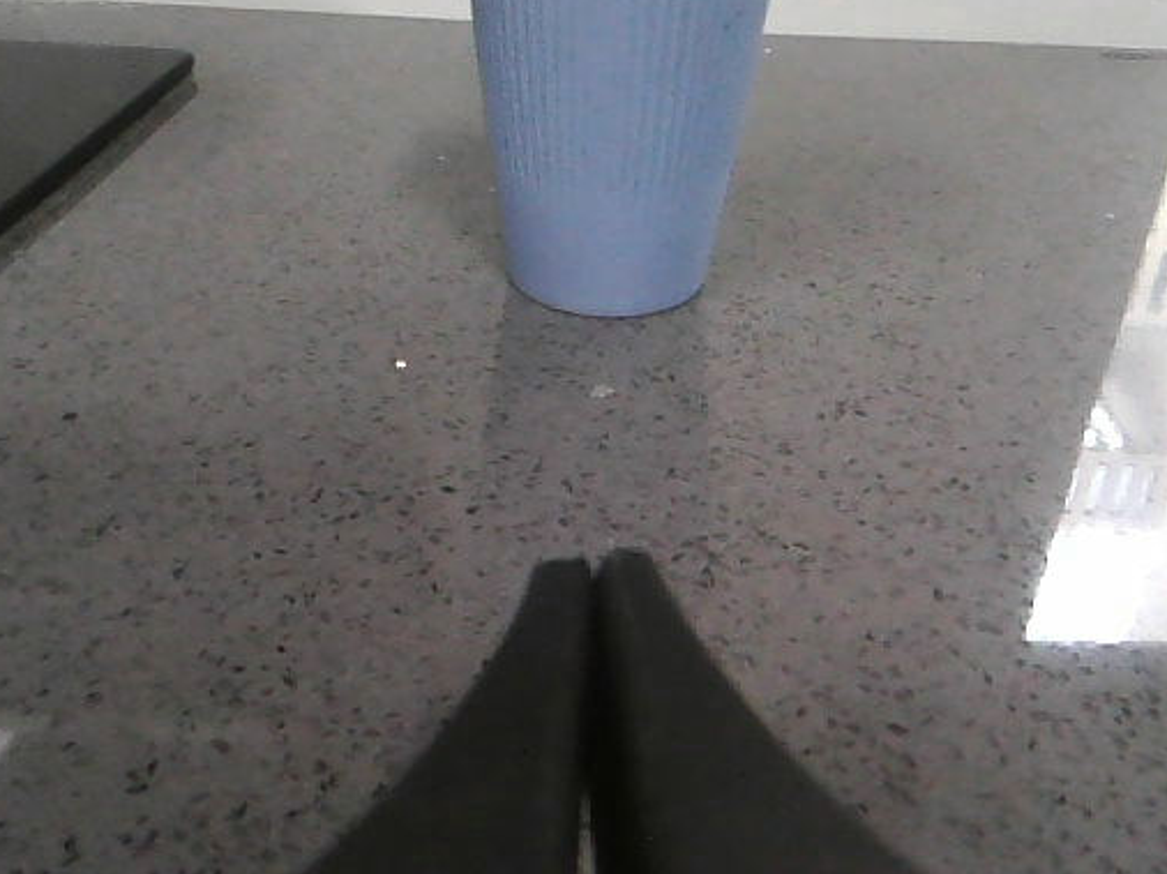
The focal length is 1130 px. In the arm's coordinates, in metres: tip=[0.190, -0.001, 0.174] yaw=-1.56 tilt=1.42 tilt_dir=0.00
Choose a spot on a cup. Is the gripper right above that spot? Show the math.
Cup: pixel (626, 84)
Where the gripper would land: below the image
Offset right in the image ≈ 0.003 m
Offset up in the image ≈ 0.167 m
Image right, in the arm's axes = (cos(yaw), sin(yaw)) = (cos(-1.56), sin(-1.56)) = (0.011, -1.000)
Image up, in the arm's axes = (-sin(yaw), cos(yaw)) = (1.000, 0.011)
Move = offset right × image right + offset up × image up = 0.003 × (0.011, -1.000) + 0.167 × (1.000, 0.011) = (0.167, -0.001) m
Target = tip + move = (0.190, -0.001) + (0.167, -0.001) = (0.357, -0.002) m
Distance to move = √(0.167² + (-0.001)²) = 0.167 m
Lined up (within 0.02 m)? 0.167 ≥ 0.02, so no
